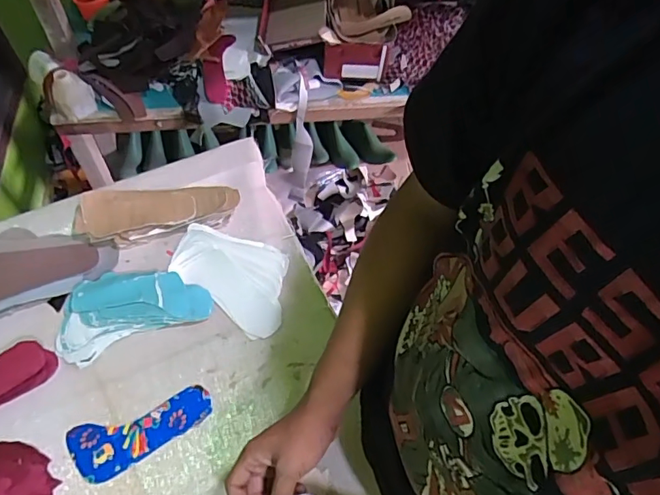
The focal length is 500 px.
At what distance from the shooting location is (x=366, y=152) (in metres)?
1.50

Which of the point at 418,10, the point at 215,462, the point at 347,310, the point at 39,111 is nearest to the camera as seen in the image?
the point at 347,310

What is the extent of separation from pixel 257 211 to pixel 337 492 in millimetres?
438

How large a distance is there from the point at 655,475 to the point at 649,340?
2.31 inches

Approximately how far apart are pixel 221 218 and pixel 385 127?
0.89 meters

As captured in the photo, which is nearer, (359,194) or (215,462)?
(215,462)

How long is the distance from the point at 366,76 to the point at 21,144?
42.56 inches

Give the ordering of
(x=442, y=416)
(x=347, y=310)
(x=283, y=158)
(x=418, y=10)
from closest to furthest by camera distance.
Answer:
(x=442, y=416) < (x=347, y=310) < (x=418, y=10) < (x=283, y=158)

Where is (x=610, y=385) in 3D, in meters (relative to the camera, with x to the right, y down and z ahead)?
(0.132, 0.065, 0.238)

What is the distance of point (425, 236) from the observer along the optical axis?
0.48 meters

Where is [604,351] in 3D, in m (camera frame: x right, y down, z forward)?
(0.128, 0.048, 0.235)

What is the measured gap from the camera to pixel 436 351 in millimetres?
365

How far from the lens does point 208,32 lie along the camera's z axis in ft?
3.57

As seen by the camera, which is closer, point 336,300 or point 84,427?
point 84,427

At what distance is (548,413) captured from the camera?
0.28 m

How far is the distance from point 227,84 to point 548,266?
936 mm

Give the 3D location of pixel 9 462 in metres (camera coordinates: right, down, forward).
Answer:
(-0.390, 0.261, 0.613)

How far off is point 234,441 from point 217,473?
0.04 meters

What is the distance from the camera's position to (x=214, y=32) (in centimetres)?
109.2

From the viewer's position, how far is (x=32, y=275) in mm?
736

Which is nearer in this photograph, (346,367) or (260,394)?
(346,367)

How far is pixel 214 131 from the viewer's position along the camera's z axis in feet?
3.63

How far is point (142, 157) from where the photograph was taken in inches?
53.77
